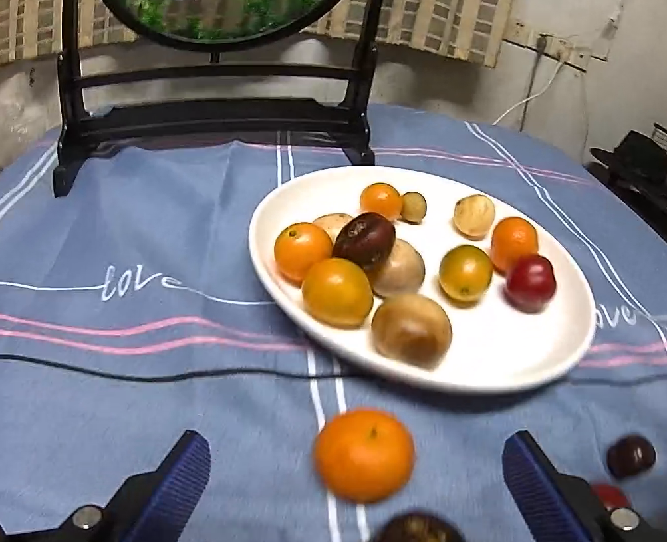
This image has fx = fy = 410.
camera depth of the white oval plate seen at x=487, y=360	23.7 centimeters
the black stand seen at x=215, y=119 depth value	43.5 centimeters
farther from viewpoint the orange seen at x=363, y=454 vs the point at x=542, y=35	the point at x=542, y=35
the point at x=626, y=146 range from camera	101.1 centimeters
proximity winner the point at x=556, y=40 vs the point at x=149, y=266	the point at x=149, y=266
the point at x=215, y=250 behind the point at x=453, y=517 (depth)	13.6 centimeters
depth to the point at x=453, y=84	106.4 centimeters
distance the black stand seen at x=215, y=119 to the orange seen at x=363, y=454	40.5 centimeters
